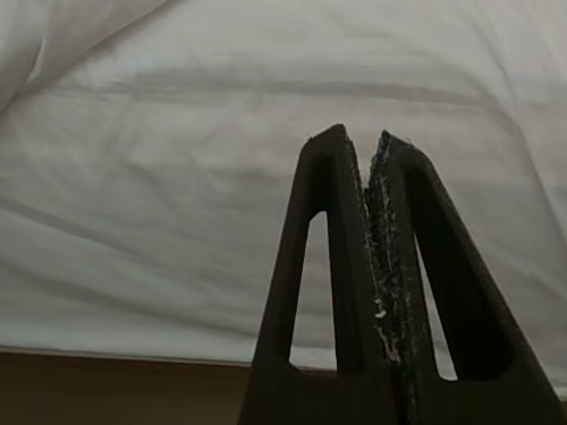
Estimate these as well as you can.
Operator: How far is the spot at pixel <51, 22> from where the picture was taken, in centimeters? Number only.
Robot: 38.6
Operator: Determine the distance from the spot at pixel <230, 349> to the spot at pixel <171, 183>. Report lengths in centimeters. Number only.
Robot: 14.2
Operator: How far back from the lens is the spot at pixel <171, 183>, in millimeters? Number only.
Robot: 433
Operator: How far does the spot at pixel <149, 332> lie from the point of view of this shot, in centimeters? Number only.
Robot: 51.6
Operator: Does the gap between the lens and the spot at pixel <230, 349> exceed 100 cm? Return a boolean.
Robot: False
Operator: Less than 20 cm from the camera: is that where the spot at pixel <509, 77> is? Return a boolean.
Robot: False
